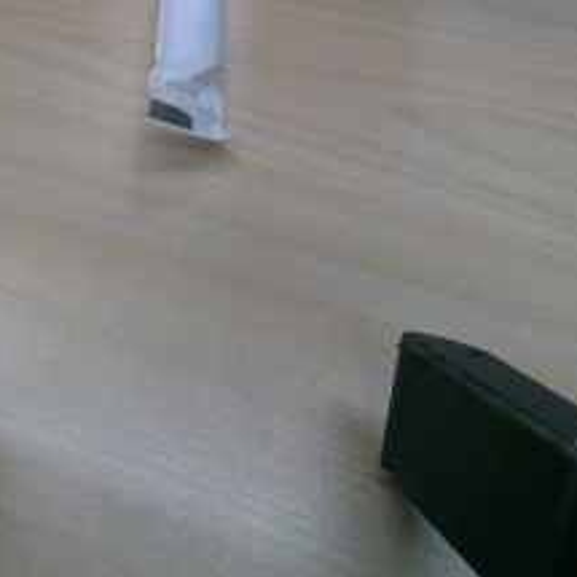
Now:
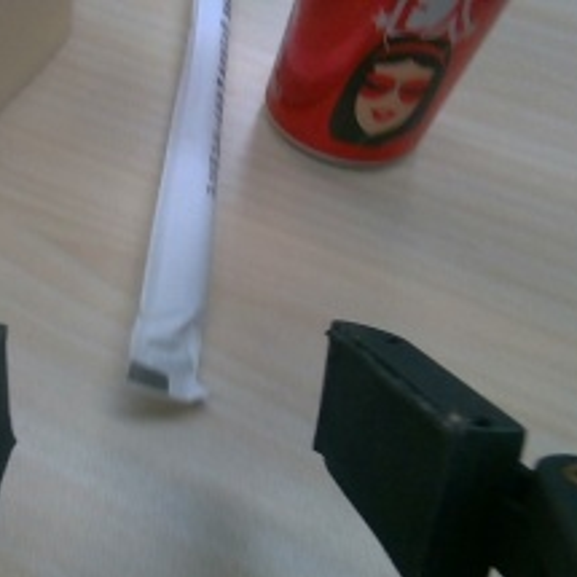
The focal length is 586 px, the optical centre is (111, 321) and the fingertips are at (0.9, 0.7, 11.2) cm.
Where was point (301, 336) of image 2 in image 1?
[328, 90]
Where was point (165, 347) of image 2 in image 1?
[185, 91]
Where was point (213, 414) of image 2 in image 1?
[242, 160]
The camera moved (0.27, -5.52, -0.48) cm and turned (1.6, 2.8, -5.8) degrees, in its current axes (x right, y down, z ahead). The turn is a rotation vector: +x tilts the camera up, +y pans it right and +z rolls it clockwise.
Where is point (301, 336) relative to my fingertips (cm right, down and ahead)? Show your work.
Same point in image 1: (328, 90)
Lens distortion: small
Without the rotation = (328, 90) rotated by (-1.6, -2.8, 5.8) degrees = (315, 133)
Parallax in y = 133 - 336 = -203 px
Pixels from centre = 133 - 321 = -188 px
Depth = (focal length × move down - pixels from centre × move ahead) / parallax = (586 × (-5.52) - (-188) × (-0.48)) / (-203) = (-3234.72 - 90.24) / (-203) = -3324.96 / (-203) = 16.4 cm
Right of the camera = (x - centre x) × depth / focal length = (301 - 111) × 16.4 / 586 = 5.3 cm
Down from the camera = (y - centre y) × depth / focal length = (336 - 321) × 16.4 / 586 = 0.4 cm
Offset = (right, down, depth) - fingertips = (5.3, 0.4, 16.4) - (0.9, 0.7, 11.2) = (4.4, -0.3, 5.2) cm
Is that point where the fingertips would close? no
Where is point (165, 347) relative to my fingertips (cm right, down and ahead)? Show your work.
Same point in image 1: (185, 91)
Lens distortion: small
Without the rotation = (185, 91) rotated by (-1.6, -2.8, 5.8) degrees = (177, 118)
Parallax in y = 118 - 347 = -229 px
Pixels from centre = 118 - 321 = -203 px
Depth = (focal length × move down - pixels from centre × move ahead) / parallax = (586 × (-5.52) - (-203) × (-0.48)) / (-229) = (-3234.72 - 97.44) / (-229) = -3332.16 / (-229) = 14.6 cm
Right of the camera = (x - centre x) × depth / focal length = (165 - 111) × 14.6 / 586 = 1.3 cm
Down from the camera = (y - centre y) × depth / focal length = (347 - 321) × 14.6 / 586 = 0.6 cm
Offset = (right, down, depth) - fingertips = (1.3, 0.6, 14.6) - (0.9, 0.7, 11.2) = (0.4, -0.1, 3.4) cm
Is that point where the fingertips would close? no
